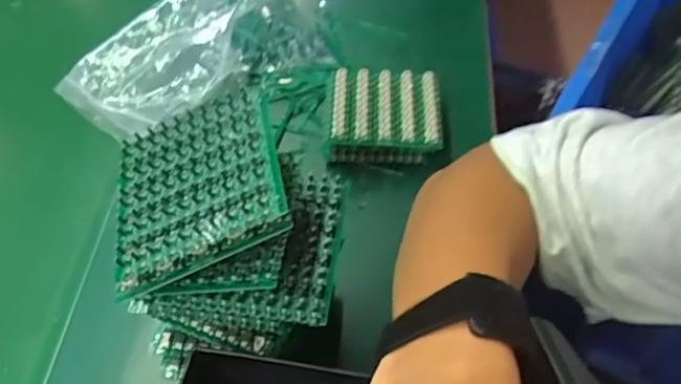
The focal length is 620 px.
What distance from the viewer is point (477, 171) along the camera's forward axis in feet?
1.22

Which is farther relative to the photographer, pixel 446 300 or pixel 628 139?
pixel 628 139

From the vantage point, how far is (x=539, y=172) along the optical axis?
1.130 ft

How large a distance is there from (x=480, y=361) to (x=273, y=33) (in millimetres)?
420

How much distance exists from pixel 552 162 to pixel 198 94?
28.3 cm

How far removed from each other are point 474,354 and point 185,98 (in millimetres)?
348

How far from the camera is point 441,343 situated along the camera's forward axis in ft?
0.75

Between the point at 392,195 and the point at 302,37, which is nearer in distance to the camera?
the point at 392,195

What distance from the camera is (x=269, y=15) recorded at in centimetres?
57.8

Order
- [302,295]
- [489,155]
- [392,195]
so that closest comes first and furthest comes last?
[302,295], [489,155], [392,195]

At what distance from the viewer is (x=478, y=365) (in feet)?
0.71

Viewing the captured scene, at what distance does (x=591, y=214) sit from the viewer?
1.079 ft

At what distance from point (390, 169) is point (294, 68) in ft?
0.47

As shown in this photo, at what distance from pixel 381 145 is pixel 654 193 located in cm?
22.2

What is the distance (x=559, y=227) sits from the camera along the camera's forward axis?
0.34 m

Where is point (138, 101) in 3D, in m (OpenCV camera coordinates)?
(-0.161, -0.072, 0.490)

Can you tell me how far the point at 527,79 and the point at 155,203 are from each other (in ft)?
3.54

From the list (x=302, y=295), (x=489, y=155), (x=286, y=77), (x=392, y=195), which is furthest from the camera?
(x=286, y=77)

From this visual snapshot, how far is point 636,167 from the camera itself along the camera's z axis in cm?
31.1

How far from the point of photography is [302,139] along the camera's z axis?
1.707 feet

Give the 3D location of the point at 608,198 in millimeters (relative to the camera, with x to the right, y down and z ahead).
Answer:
(138, 4, 318)

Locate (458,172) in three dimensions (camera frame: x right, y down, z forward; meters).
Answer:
(0.073, -0.012, 0.383)

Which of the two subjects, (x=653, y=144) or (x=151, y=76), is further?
(x=151, y=76)
